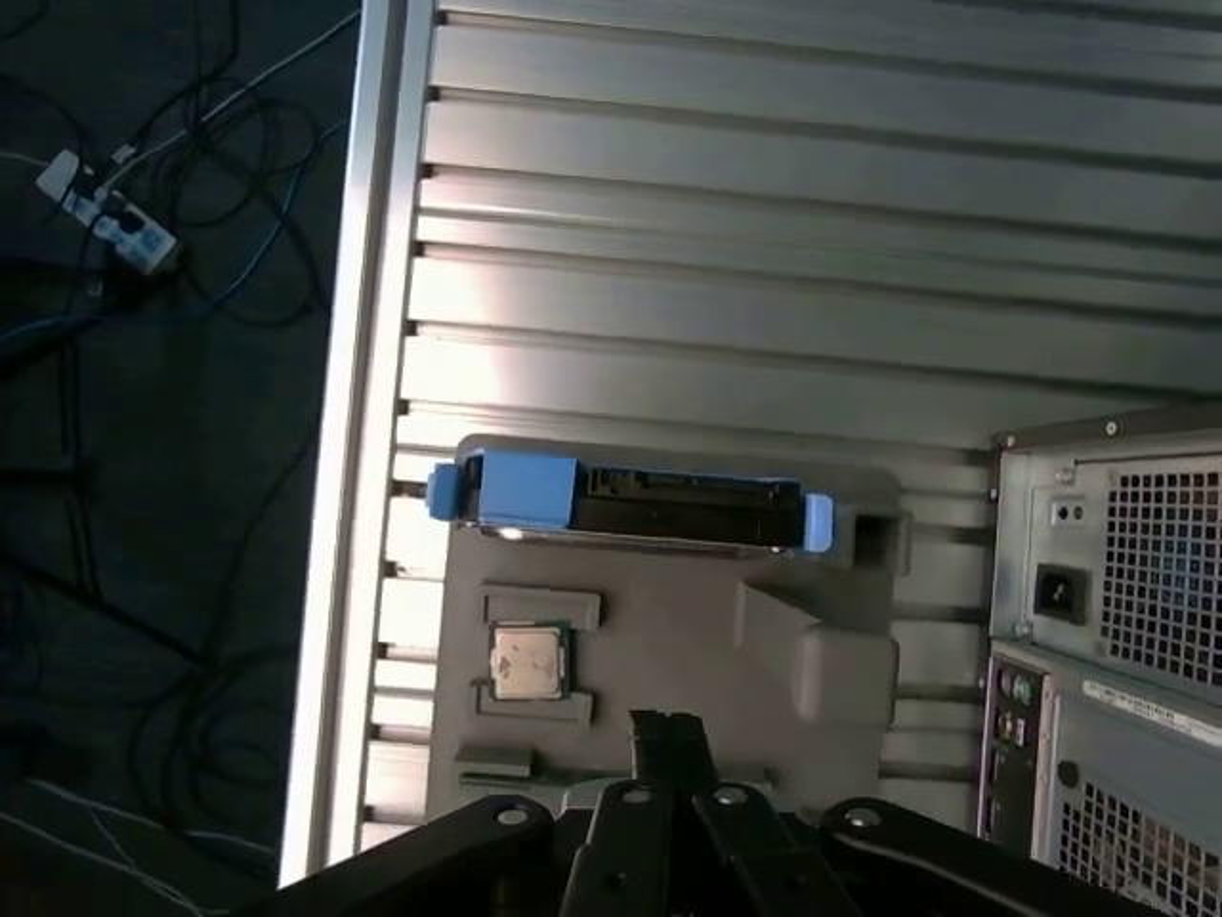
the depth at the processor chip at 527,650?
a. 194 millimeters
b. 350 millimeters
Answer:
b. 350 millimeters
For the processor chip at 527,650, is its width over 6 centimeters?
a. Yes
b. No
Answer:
b. No
